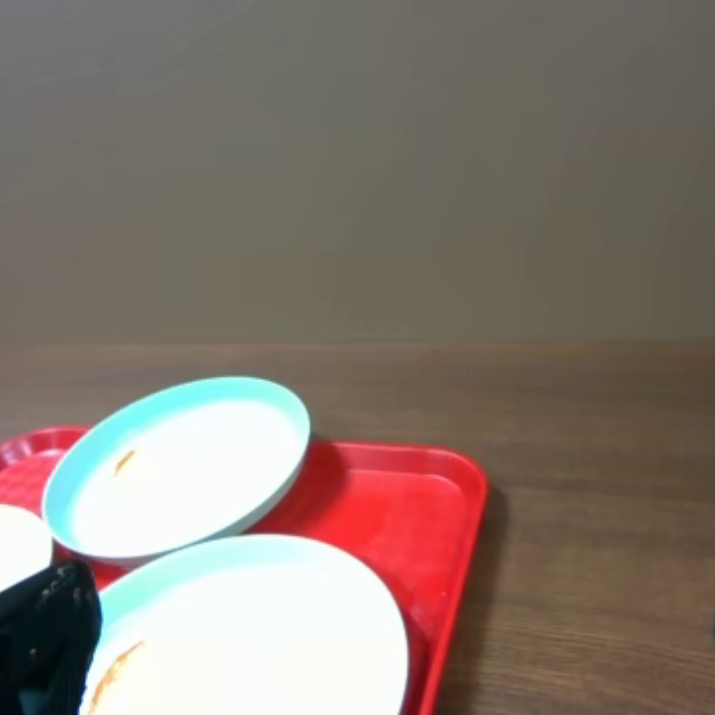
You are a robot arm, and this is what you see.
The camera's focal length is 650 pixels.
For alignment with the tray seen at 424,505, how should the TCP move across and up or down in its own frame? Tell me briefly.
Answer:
You'd move 0.9 cm to the right and 18.1 cm down.
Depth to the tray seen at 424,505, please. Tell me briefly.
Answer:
Close to 40.1 cm.
